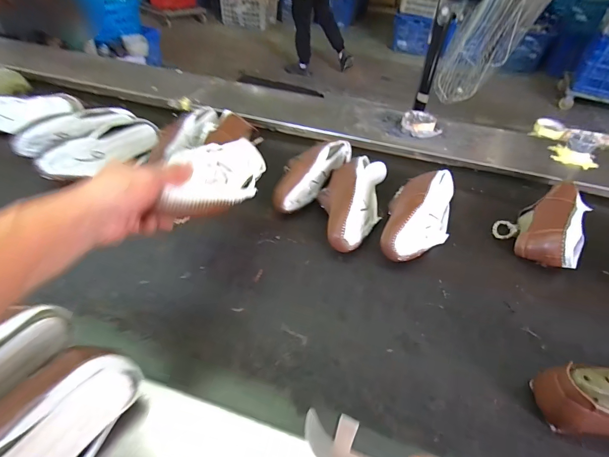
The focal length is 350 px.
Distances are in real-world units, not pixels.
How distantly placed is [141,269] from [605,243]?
0.859m

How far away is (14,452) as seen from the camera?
28.8cm

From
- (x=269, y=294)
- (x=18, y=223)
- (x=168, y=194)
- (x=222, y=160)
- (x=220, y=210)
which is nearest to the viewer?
(x=18, y=223)

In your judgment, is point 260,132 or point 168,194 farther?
point 260,132

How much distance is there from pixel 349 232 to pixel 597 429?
0.389 metres

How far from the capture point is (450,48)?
3.332 feet

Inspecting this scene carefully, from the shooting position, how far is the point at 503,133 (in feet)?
3.361

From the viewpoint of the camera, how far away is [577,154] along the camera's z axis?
0.838 metres

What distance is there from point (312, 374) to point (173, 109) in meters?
0.843

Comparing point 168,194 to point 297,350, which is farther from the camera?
point 297,350

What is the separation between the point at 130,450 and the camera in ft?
1.153

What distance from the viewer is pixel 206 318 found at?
51.8 cm

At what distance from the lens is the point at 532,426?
43.0 centimetres

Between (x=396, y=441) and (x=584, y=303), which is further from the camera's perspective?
(x=584, y=303)

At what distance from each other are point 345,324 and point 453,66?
80.1 centimetres

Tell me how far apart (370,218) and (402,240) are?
0.106 metres

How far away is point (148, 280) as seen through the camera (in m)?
0.554

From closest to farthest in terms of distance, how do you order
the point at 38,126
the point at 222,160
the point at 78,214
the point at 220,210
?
the point at 78,214, the point at 220,210, the point at 222,160, the point at 38,126

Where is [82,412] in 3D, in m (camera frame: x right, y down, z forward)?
(-0.205, 0.170, 0.326)

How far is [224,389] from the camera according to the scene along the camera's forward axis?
437mm

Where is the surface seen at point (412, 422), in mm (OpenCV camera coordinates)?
(130, 235, 427)

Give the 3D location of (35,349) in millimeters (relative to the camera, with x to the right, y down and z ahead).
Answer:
(-289, 130, 379)

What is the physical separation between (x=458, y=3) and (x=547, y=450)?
1.031 m
